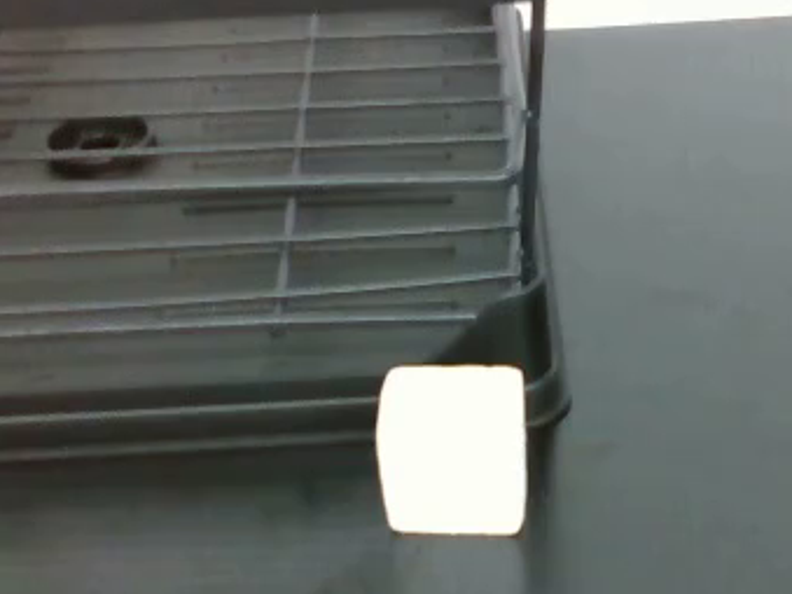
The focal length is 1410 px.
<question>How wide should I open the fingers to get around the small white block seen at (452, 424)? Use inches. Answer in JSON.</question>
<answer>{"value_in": 1.5}</answer>
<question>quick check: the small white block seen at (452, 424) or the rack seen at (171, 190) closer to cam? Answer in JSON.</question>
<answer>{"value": "small white block"}</answer>
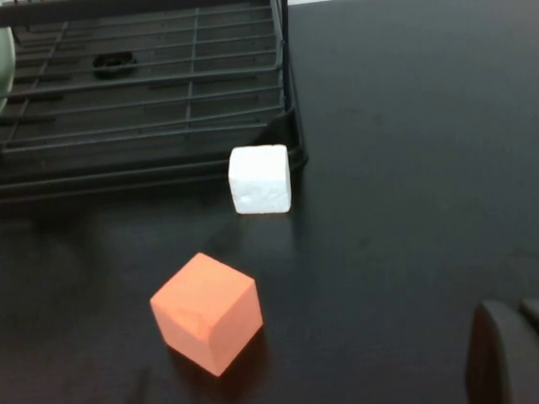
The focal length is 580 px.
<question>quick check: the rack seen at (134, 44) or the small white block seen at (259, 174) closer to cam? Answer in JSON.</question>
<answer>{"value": "small white block"}</answer>
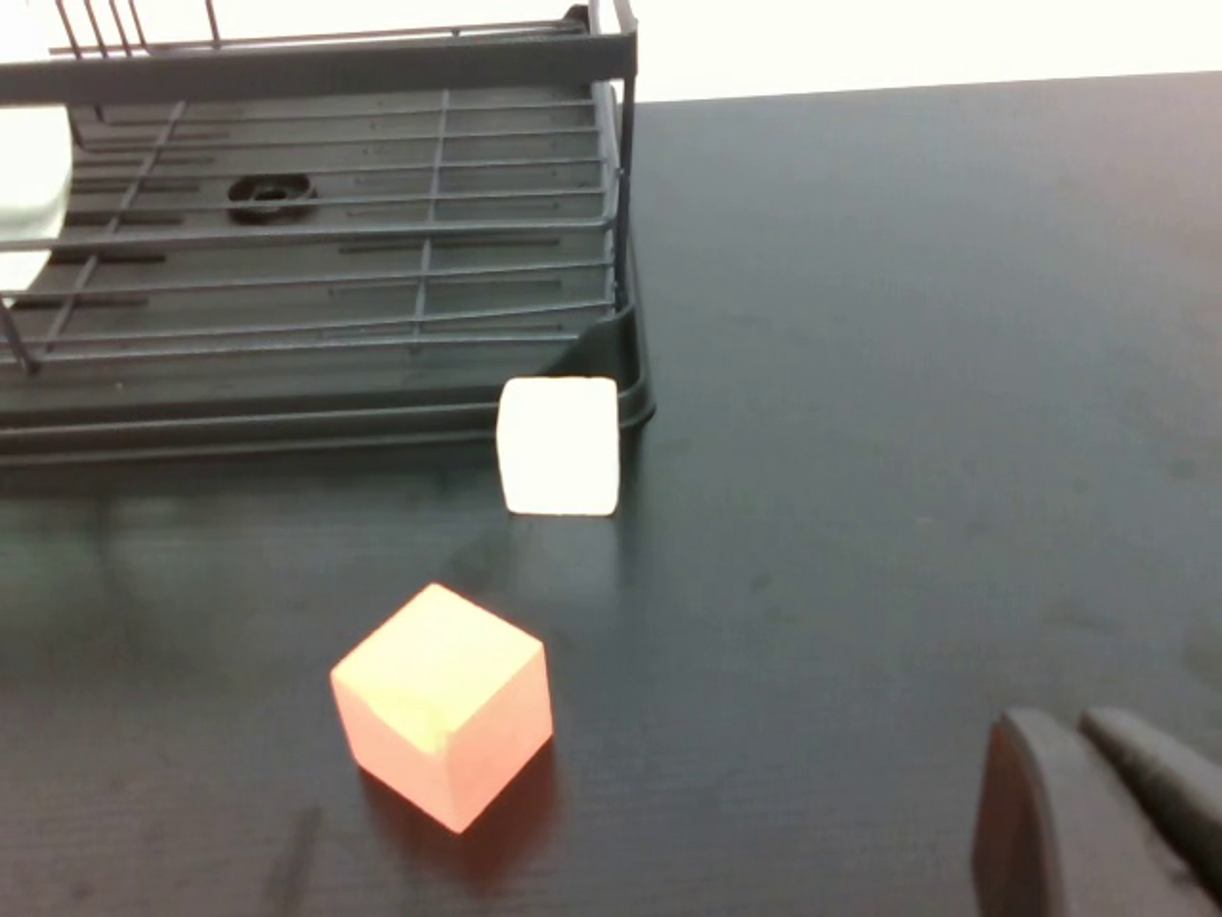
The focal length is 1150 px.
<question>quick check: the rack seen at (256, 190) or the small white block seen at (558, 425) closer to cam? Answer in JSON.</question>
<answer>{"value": "small white block"}</answer>
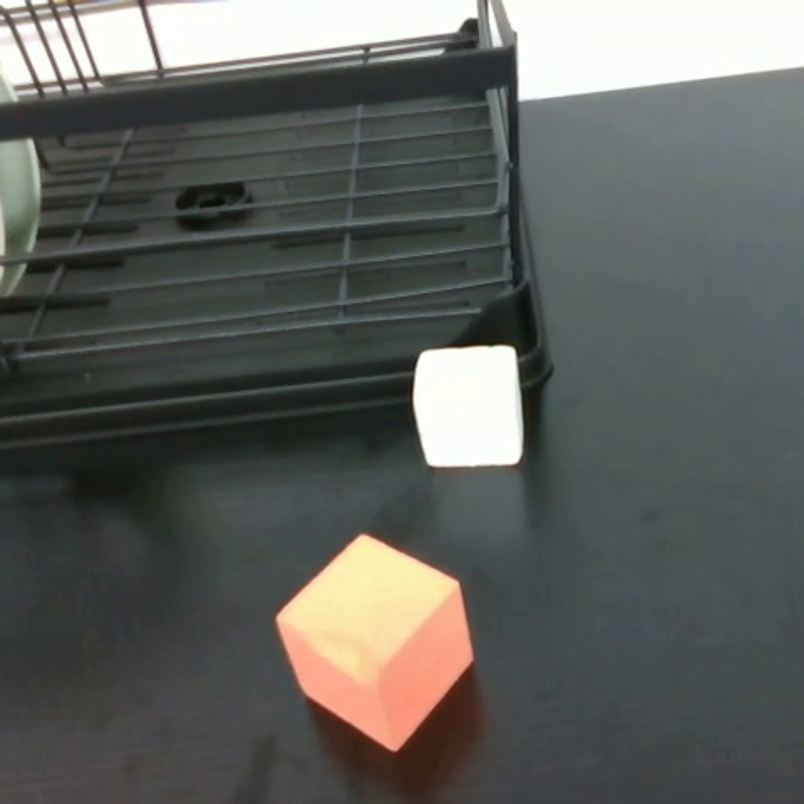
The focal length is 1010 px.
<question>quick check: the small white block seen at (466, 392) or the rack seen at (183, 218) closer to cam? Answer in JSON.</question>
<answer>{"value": "small white block"}</answer>
